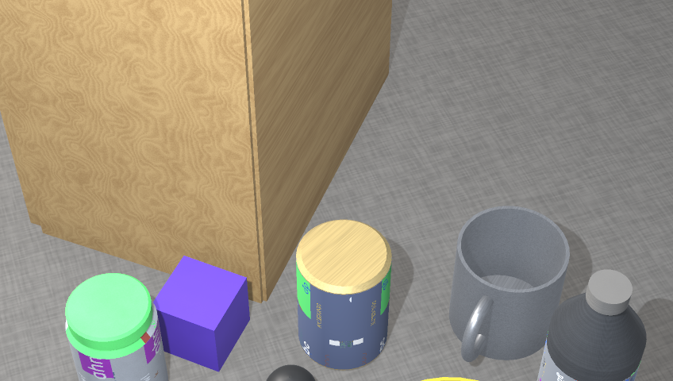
Question: Quick one: depth of the bottle seen at x=595, y=334, in centimetres? Tell me briefly.
Answer: 86.2 cm or so.

Question: Report the depth value at the mug seen at x=508, y=263. Use centimetres. Tell me briefly.
Answer: Roughly 106.2 cm.

Question: Give me the range from the camera to the can seen at x=343, y=294. Use centimetres. Tell me briefly.
Answer: Approximately 93.3 cm.

Question: What is the distance between the camera and the spot at pixel x=140, y=172, in centimetres? Tell me briefly.
Answer: Roughly 99.1 cm.

Question: What's the additional depth of the spot at pixel x=3, y=135 compared with the spot at pixel x=328, y=252, in centimetres? Tell me briefly.
Answer: by 23.7 cm

Question: How far is the block seen at x=202, y=313 from where the picture was taken, in centimetres? Tell me briefly.
Answer: Approximately 98.1 cm.

Question: Any idea how far the block seen at x=202, y=313 is from the bottle seen at x=595, y=334, in centimetres? Answer in a sentence.
Answer: My estimate is 30.9 cm.

